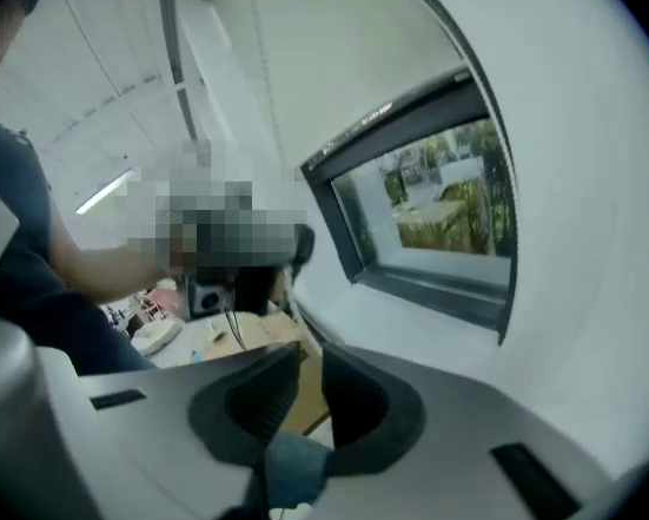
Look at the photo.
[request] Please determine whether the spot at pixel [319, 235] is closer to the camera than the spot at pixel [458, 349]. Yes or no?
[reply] no
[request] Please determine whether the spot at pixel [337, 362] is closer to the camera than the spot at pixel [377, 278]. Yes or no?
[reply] yes
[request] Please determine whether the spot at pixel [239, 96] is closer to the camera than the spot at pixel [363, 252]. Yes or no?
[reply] yes
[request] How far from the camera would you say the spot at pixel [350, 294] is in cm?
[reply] 95
